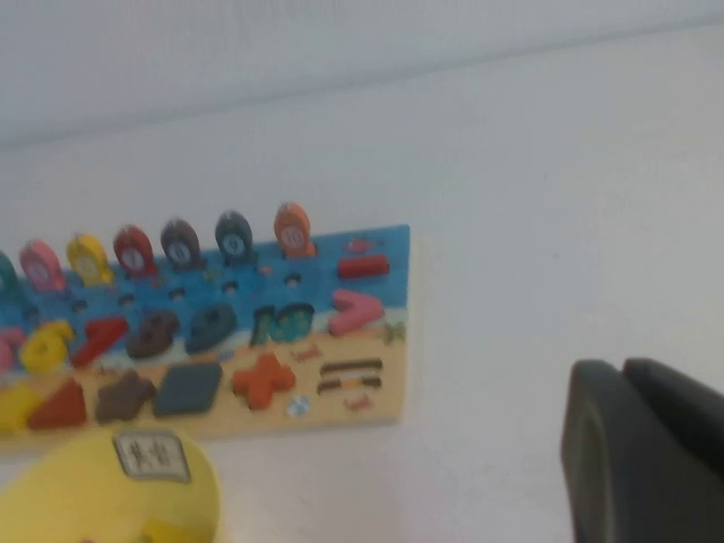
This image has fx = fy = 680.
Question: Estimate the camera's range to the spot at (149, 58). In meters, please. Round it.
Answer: around 0.68 m

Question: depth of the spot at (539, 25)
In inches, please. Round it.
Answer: around 26 in

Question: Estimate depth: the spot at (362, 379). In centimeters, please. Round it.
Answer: around 36 cm

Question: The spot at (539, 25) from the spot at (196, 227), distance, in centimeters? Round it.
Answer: around 38 cm

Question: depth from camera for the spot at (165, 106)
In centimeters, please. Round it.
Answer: around 71 cm

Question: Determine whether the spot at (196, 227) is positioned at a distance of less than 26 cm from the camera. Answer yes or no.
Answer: no

